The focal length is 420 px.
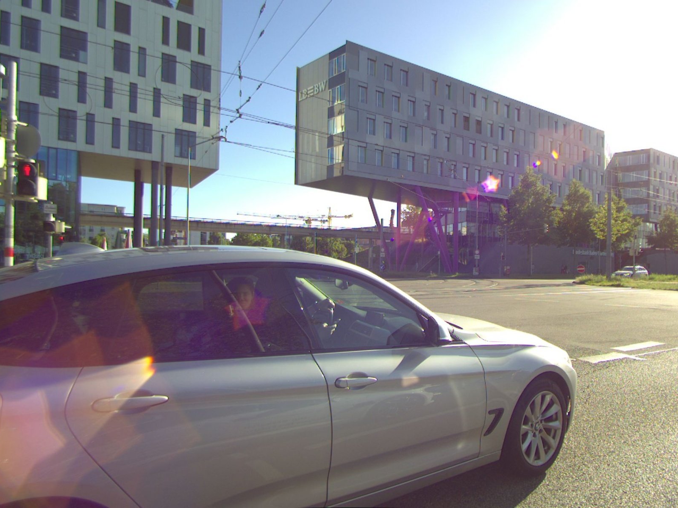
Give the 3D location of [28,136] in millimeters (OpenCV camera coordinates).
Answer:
(-5411, -1975, 7446)

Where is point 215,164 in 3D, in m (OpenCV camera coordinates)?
(-12.82, -9.04, 43.98)

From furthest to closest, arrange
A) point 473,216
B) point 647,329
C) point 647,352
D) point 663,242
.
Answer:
point 663,242 → point 473,216 → point 647,329 → point 647,352

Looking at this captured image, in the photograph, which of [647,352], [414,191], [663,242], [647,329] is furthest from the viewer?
[663,242]

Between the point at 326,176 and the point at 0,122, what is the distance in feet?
159

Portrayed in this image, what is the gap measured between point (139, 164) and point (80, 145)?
601 cm

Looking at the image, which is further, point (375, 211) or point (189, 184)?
point (375, 211)

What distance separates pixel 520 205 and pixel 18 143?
180 ft

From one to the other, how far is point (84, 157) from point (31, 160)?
128 feet

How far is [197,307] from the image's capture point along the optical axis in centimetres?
273

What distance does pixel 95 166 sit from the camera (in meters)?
45.0

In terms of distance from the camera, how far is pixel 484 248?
218ft

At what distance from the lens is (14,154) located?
288 inches

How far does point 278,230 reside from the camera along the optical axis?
70.5m

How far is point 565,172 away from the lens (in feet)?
253

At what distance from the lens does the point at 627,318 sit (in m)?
10.4

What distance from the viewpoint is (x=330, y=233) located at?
246 ft

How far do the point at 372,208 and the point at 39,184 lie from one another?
63488 millimetres

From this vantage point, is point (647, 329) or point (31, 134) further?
point (647, 329)

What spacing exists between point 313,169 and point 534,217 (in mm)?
28878

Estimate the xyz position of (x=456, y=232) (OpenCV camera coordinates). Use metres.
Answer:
(17.75, -3.13, 62.62)

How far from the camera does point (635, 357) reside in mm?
6472

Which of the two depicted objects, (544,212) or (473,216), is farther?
(473,216)
